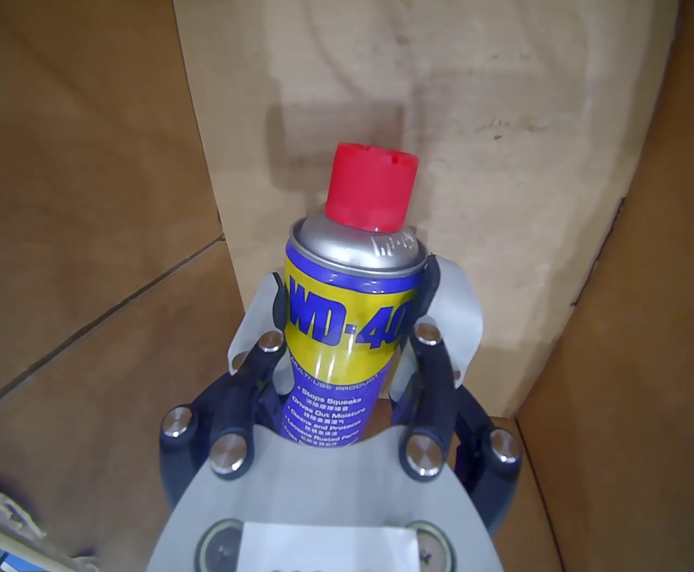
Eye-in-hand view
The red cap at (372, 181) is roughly 3 centimetres across.
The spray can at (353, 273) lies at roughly 9 centimetres from the camera.
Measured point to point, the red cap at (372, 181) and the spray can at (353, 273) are 3 centimetres apart.
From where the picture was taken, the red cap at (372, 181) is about 8 centimetres away.
